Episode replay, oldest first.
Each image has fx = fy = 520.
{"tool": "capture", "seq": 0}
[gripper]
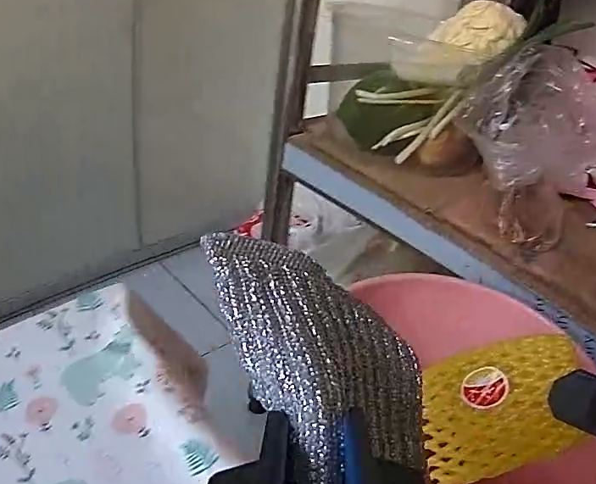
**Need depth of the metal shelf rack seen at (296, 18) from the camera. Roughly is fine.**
550mm.

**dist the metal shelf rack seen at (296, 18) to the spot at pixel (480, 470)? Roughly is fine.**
502mm.

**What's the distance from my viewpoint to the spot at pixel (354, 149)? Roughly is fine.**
573mm.

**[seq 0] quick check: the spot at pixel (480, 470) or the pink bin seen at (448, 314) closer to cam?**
The spot at pixel (480, 470).

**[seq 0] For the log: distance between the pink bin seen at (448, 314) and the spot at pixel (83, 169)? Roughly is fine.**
798mm.

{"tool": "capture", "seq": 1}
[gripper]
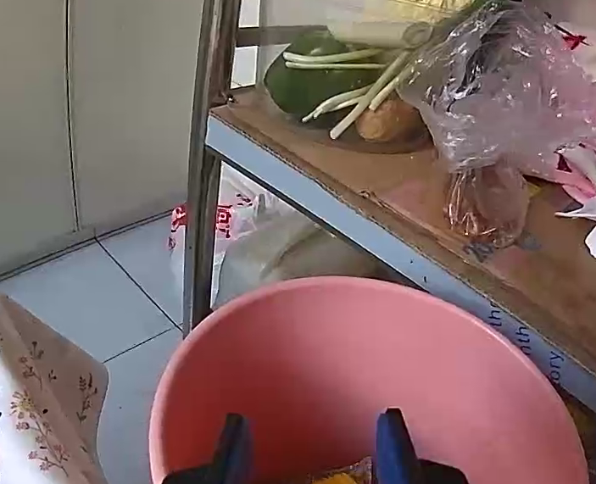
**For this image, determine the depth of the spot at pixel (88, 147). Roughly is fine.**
965mm.

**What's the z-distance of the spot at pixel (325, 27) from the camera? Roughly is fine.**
433mm.

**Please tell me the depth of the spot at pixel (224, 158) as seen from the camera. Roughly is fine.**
538mm.

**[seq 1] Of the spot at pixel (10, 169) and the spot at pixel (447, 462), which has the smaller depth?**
The spot at pixel (447, 462).

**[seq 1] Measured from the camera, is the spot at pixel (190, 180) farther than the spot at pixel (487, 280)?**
Yes.

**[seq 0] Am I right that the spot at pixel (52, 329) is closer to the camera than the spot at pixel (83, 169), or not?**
Yes.

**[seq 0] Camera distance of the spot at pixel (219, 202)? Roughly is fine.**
1247mm.

